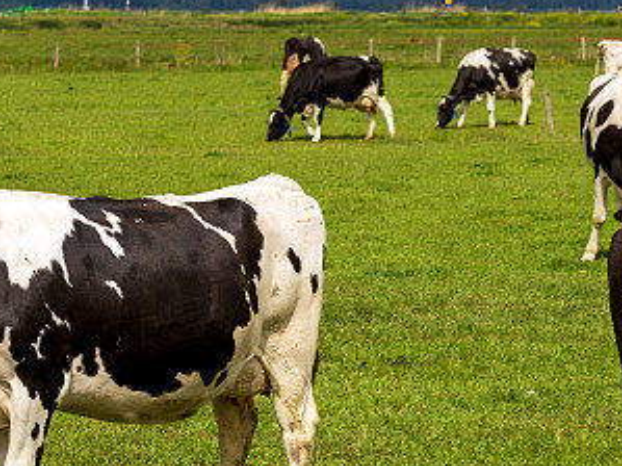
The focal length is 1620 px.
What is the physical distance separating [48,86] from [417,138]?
18.3m

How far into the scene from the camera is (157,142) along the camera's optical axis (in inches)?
1452

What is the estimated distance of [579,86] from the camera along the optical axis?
54121mm

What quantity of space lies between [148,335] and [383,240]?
13410 mm

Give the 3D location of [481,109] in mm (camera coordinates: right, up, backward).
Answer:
(5243, 3812, -49712)

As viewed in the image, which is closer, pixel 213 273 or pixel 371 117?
pixel 213 273

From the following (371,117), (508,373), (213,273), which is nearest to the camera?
(213,273)

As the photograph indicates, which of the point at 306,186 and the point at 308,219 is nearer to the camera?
the point at 308,219

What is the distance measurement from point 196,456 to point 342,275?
7759mm

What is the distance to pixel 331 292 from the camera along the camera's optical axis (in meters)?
19.5

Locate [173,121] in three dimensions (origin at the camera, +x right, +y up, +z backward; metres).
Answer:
(-3.45, 2.82, -41.70)

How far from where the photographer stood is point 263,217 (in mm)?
10938

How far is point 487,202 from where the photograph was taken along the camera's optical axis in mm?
27329

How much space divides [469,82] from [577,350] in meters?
26.8

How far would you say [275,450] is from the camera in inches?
524

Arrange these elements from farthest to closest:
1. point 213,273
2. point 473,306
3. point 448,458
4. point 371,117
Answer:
point 371,117 > point 473,306 > point 448,458 > point 213,273

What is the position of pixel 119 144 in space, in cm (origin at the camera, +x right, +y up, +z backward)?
(-418, 194, -3631)

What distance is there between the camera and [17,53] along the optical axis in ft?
257

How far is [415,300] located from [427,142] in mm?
19598

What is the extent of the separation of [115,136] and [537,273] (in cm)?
1882

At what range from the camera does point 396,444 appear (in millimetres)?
13205

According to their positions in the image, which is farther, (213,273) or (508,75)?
(508,75)

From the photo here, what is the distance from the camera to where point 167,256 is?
34.1 ft
